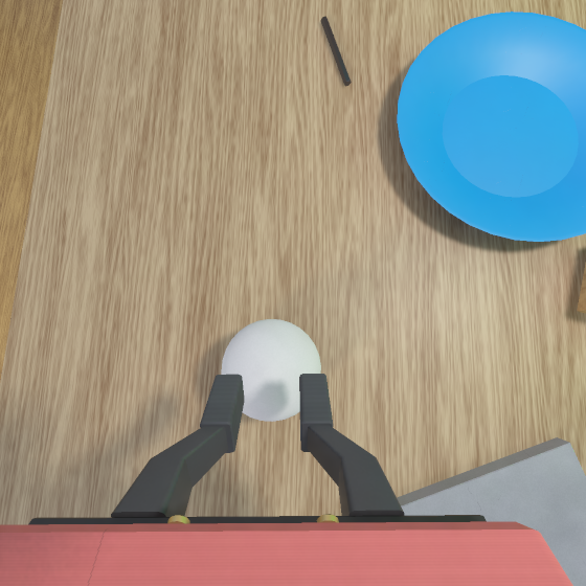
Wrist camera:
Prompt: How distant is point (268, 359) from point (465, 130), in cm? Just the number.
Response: 22

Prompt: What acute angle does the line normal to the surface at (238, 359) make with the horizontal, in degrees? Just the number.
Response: 53

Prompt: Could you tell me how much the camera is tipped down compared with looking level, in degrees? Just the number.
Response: 81

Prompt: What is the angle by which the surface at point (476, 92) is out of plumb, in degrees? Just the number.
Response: 90

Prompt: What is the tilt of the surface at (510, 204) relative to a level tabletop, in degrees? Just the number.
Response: 25

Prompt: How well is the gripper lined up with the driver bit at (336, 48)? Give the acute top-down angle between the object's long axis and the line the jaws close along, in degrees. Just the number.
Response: 74

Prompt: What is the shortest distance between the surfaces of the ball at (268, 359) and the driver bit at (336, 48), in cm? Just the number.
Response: 19

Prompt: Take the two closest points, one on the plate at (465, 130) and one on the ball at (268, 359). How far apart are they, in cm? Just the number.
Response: 12

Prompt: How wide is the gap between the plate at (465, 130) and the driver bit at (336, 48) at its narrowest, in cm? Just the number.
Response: 4

